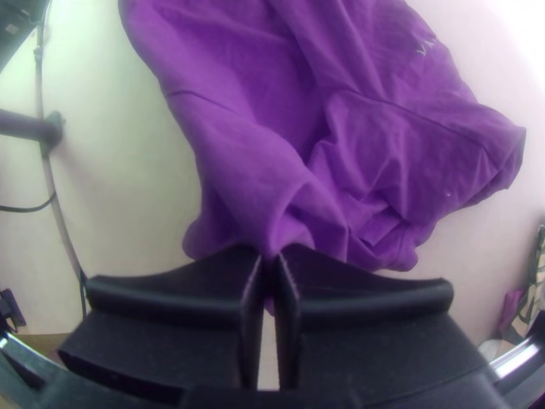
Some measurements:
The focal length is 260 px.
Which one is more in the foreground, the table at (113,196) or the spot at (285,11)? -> The spot at (285,11).
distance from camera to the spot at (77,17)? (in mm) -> 221 millimeters.
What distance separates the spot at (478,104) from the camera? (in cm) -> 16.4 centimeters.
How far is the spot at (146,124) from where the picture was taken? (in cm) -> 22.5 centimeters.
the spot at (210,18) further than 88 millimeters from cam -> Yes.
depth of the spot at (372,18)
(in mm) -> 180 millimeters.
